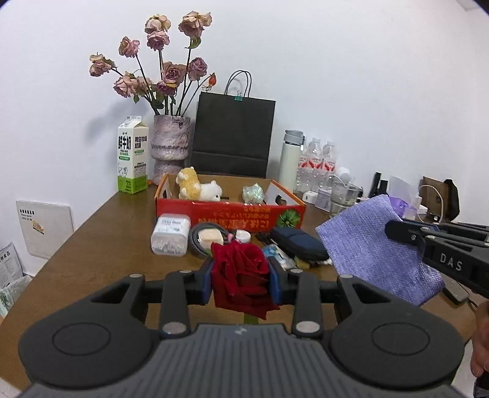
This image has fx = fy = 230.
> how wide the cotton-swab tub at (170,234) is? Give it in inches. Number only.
2.4
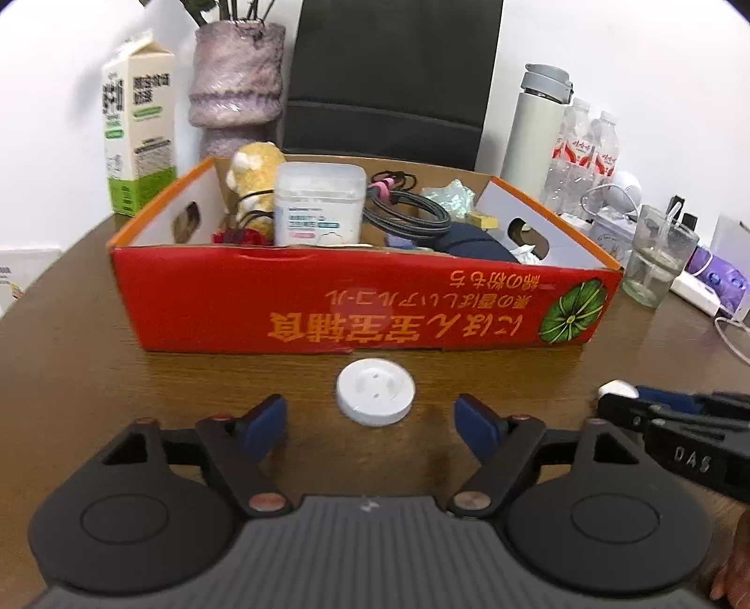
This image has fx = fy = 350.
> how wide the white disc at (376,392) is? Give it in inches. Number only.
1.6
